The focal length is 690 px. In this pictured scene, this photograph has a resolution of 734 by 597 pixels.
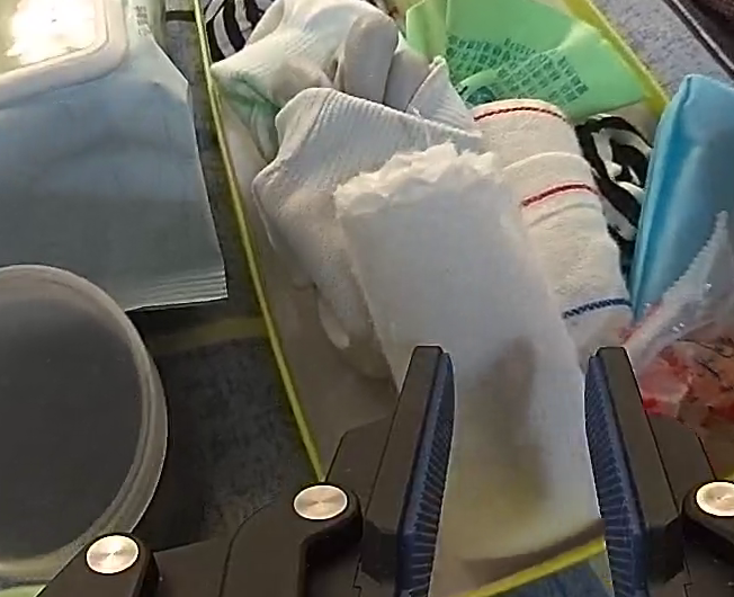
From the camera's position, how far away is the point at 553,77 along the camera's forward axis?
215 millimetres

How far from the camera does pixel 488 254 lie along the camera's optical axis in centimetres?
15.3

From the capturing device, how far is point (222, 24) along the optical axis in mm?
249

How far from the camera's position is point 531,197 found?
176 millimetres

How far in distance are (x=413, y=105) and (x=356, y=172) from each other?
3.1 cm

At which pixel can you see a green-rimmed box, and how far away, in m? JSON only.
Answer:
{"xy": [229, 134], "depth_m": 0.201}

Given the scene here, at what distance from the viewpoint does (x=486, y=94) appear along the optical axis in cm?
21.9

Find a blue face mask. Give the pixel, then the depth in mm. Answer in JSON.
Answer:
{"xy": [697, 169], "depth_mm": 165}

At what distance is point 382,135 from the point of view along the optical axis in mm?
172

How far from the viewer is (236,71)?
202 millimetres

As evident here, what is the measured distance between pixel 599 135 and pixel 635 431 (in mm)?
144

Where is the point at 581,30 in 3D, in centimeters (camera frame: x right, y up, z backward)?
(7.1, 9.0, -21.2)

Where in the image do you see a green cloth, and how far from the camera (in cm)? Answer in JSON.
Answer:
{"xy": [518, 44], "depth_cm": 21.7}

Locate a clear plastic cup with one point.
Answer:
[28,416]

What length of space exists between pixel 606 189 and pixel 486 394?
0.082m

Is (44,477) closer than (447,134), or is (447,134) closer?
(44,477)

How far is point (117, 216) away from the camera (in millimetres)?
173

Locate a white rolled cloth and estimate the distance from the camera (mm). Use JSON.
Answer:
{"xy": [450, 269], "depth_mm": 151}

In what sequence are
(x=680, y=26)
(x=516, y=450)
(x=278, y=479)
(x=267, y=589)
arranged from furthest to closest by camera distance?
(x=680, y=26)
(x=278, y=479)
(x=516, y=450)
(x=267, y=589)

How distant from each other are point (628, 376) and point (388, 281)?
6.1 cm

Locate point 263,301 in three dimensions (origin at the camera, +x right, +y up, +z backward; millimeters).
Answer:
(-27, -1, -177)

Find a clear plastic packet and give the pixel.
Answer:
(715, 373)
